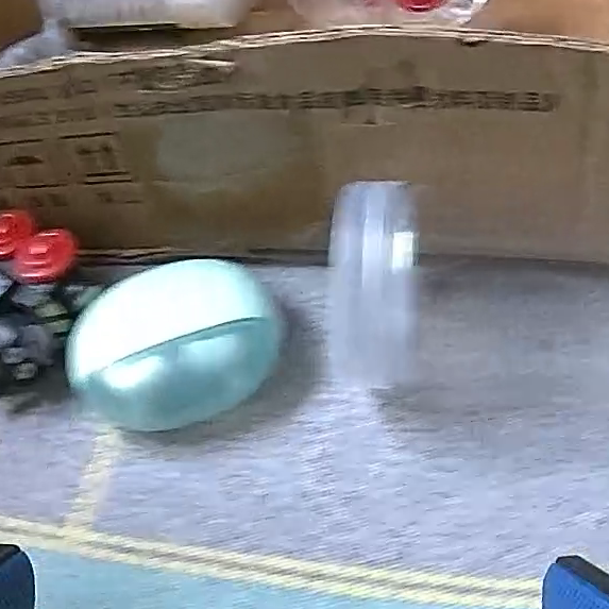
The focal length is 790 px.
Q1. For the cardboard box at (276,124) to end up at the mint oval case at (175,342), does it shift right or left?
[a] right
[b] left
A1. b

Q2. Hey, quick question: would the mint oval case at (175,342) be too wide for the gripper if the fingers open to 100 millimetres?
[a] No
[b] Yes
A2. a

Q3. Is the cardboard box at (276,124) down or up from the mint oval case at (175,342), going by the image?
[a] up
[b] down
A3. a

